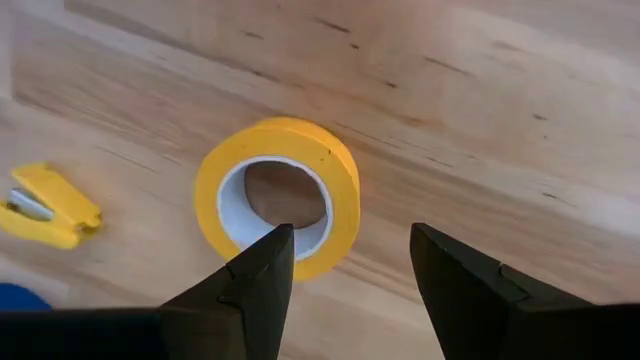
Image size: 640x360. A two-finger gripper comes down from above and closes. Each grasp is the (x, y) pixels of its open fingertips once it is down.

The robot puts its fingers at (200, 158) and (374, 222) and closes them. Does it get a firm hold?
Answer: Yes

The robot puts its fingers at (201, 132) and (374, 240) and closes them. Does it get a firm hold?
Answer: Yes

